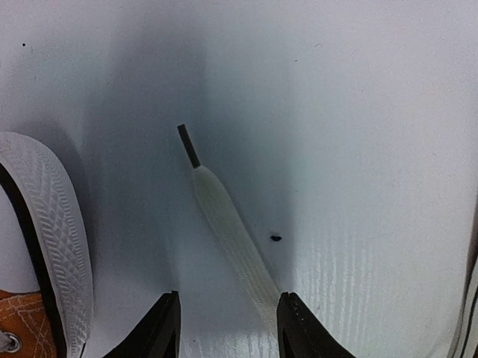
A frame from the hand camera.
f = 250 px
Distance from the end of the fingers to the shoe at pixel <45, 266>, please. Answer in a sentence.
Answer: The gap from the gripper tips to the shoe at pixel <45, 266> is around 2.8 inches.
